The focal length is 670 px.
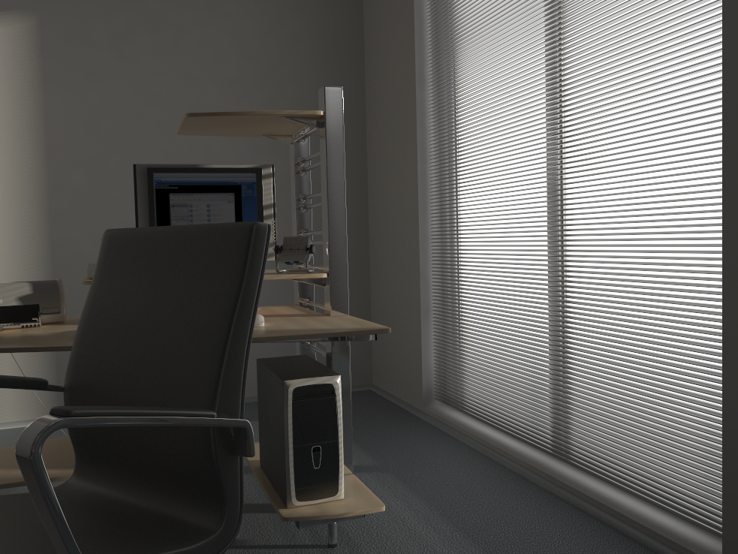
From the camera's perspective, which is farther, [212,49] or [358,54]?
[358,54]

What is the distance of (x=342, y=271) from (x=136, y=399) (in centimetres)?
123

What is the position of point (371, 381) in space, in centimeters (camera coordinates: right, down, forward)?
(2, 71, 452)

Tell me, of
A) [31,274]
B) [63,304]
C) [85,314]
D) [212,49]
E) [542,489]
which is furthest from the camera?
[212,49]

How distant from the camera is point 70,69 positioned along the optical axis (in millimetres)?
3790

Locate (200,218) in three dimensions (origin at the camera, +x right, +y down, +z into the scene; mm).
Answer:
(-637, -219, 2505)

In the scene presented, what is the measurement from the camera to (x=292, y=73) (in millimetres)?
4240

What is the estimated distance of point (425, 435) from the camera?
3.41m

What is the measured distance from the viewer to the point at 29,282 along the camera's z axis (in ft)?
7.93

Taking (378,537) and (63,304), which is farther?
(63,304)

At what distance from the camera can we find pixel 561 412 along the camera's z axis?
2702mm

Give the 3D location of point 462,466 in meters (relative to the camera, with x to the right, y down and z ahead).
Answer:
(0.41, 0.83, 2.94)

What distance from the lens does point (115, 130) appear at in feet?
12.8

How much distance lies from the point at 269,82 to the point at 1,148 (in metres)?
1.58

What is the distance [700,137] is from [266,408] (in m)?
1.69

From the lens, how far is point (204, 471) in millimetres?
1194

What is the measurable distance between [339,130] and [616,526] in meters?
1.68

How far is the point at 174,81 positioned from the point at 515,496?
302cm

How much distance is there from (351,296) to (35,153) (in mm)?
2076

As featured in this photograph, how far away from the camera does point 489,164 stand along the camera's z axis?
311 centimetres

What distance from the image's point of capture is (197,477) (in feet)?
3.99

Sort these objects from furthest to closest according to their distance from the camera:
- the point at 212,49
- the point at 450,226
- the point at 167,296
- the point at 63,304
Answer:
the point at 212,49, the point at 450,226, the point at 63,304, the point at 167,296
